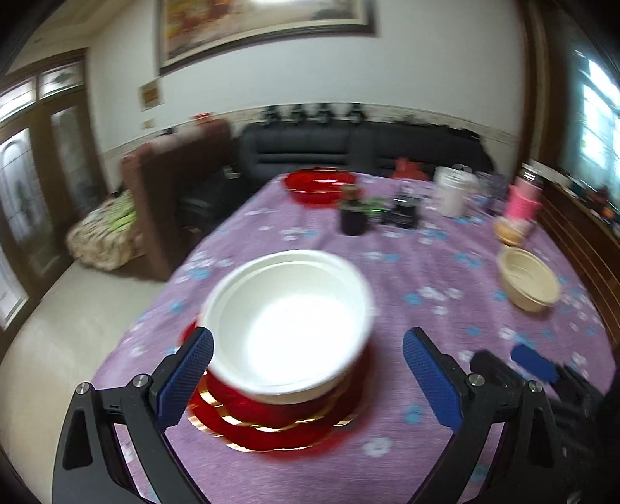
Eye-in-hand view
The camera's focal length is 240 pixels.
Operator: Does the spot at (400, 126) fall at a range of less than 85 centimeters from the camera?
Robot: no
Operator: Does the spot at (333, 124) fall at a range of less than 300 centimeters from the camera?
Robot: yes
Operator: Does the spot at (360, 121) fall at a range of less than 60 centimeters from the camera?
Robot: no
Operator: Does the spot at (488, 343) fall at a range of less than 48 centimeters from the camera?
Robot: yes
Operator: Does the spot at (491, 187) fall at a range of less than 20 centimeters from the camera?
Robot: no
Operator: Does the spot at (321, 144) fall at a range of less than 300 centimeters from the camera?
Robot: yes
